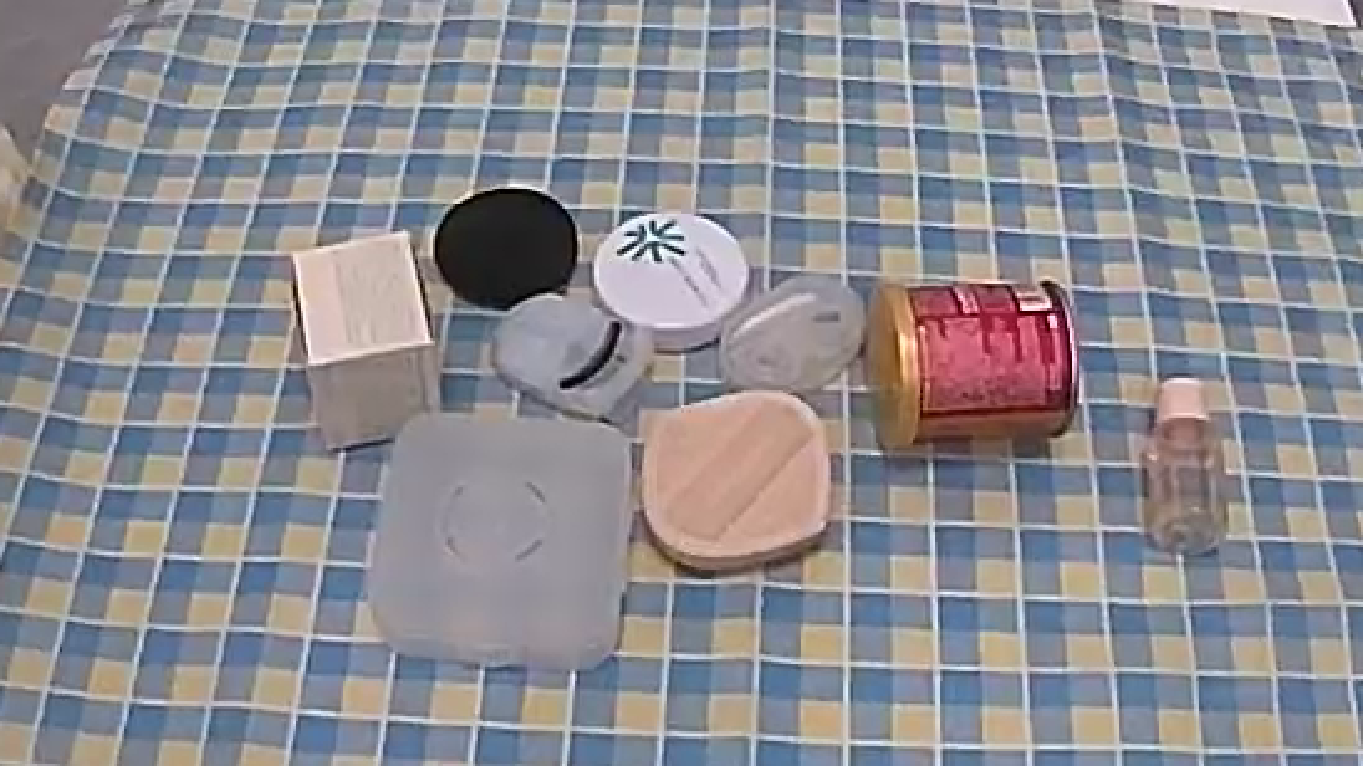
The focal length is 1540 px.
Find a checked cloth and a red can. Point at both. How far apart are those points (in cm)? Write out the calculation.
Checked cloth: at (933, 744), depth ≈ 48.8 cm
Red can: at (976, 364), depth ≈ 50.4 cm
Difference across the image ≈ 12.5 cm
Depth difference = 50.4 − 48.8 = 1.6 cm
Distance = √(difference across the image² + depth difference²) = √(12.5² + 1.6²) = 12.6 cm
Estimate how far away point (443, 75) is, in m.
0.64
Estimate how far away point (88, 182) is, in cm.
59.7
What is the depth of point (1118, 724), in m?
0.49
